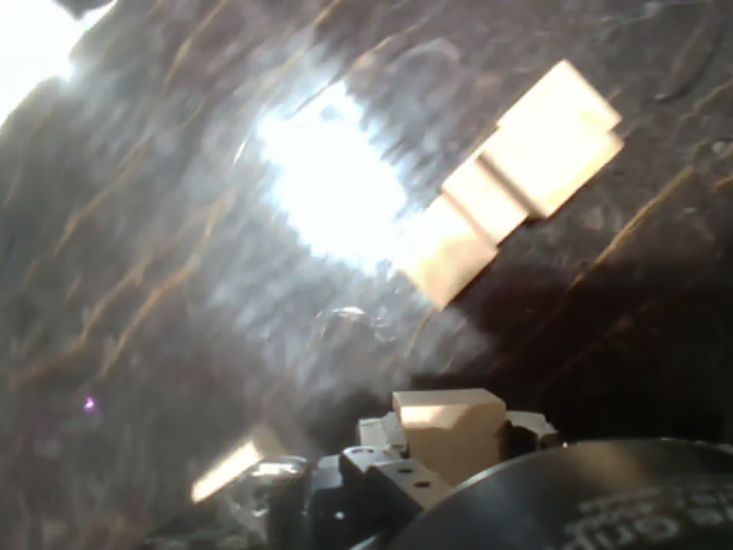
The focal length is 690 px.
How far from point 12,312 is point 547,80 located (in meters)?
0.24

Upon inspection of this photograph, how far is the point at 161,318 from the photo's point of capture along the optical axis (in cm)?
28.9

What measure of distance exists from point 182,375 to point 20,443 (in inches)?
3.09

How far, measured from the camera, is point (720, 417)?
0.28m

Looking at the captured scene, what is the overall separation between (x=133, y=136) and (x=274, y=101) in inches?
2.41

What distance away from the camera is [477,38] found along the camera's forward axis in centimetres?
27.9

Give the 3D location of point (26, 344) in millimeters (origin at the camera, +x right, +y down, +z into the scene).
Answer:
(-146, 30, 292)

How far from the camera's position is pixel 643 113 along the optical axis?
0.912ft

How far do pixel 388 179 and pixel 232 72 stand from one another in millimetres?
78

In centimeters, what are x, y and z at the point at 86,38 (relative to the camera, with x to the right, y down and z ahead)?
(-11.8, -9.9, 28.7)

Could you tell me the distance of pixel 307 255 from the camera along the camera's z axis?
0.29 meters

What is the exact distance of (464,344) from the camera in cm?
28.4

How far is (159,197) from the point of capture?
287mm

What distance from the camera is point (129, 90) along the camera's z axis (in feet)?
0.94

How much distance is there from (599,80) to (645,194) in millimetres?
48

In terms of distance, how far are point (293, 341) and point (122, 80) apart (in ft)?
0.43

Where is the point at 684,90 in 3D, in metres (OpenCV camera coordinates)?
(0.123, -0.071, 0.277)

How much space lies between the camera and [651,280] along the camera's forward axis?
11.04 inches
